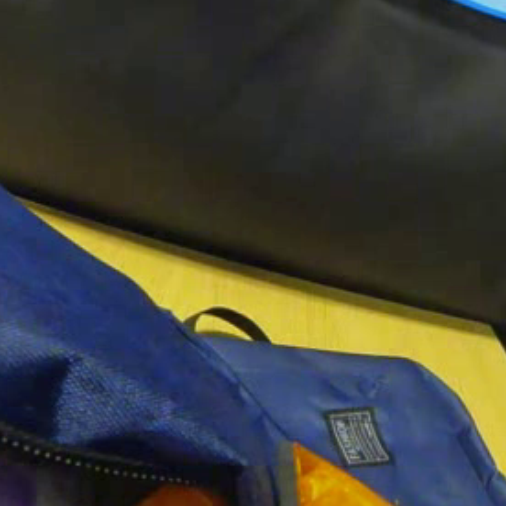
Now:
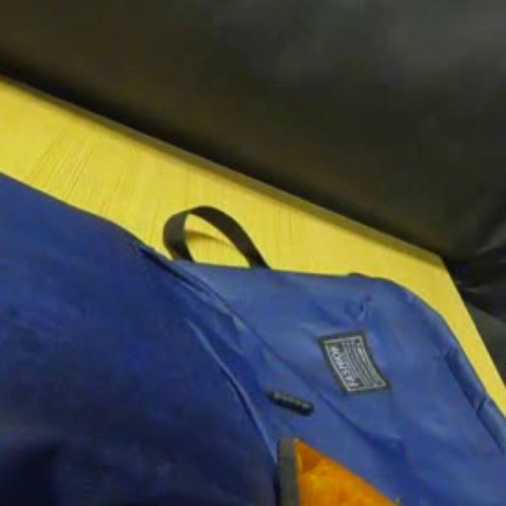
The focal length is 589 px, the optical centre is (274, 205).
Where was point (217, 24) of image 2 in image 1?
[215, 130]
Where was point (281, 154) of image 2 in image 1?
[305, 247]
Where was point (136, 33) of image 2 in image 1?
[141, 149]
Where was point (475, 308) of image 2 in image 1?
out of view
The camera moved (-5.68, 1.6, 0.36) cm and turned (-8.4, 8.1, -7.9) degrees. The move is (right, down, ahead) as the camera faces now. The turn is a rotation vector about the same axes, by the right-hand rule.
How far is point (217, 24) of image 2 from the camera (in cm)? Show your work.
Match in image 1: (215, 130)
Lens distortion: too large to triangulate
Estimated depth: about 47.7 cm
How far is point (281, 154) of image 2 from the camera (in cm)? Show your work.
Match in image 1: (305, 247)
Lens distortion: too large to triangulate
Estimated depth: about 55.9 cm
